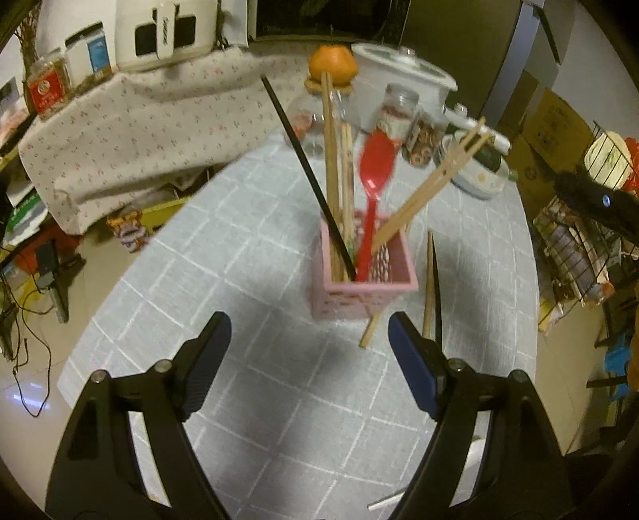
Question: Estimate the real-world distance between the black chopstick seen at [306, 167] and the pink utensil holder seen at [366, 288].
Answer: 0.098 metres

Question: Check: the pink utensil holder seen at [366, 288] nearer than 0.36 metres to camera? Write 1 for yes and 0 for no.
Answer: 1

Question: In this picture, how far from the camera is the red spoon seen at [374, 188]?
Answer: 0.172 metres

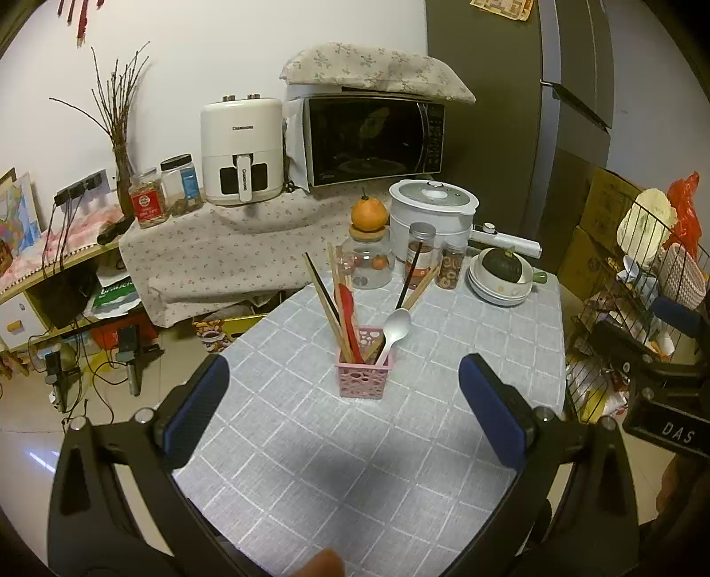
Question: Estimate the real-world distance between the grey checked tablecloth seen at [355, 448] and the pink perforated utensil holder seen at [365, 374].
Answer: 0.113 metres

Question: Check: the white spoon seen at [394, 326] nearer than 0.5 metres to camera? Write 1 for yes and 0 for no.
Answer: 1

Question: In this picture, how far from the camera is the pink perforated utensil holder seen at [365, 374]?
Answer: 0.354 metres

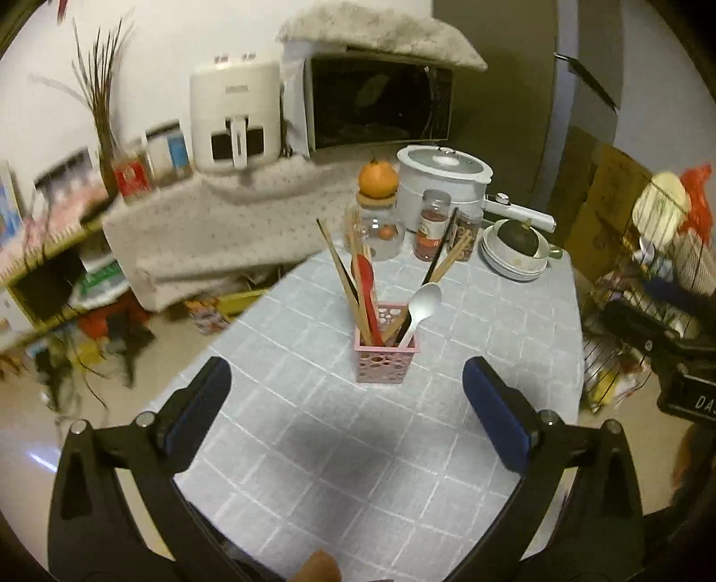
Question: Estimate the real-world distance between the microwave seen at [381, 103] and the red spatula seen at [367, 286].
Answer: 0.516 metres

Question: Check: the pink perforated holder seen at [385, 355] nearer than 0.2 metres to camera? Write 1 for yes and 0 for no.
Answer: 0

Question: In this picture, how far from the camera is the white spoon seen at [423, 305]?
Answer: 0.305 metres

